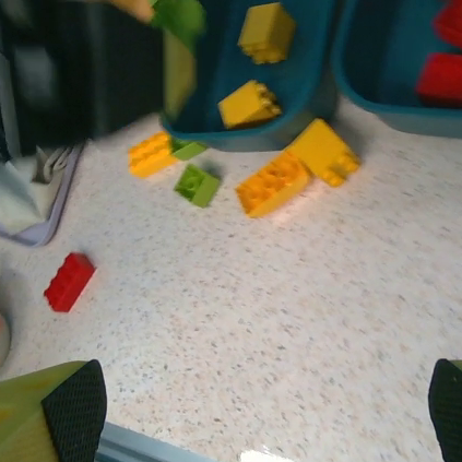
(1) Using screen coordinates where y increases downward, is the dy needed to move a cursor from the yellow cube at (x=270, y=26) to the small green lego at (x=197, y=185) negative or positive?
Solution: Positive
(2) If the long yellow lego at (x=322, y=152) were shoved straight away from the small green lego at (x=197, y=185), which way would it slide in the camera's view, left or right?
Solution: Right
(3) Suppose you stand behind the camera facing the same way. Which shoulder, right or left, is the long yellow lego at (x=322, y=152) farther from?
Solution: Left
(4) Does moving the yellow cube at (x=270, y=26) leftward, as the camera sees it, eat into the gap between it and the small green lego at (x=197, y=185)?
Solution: Yes
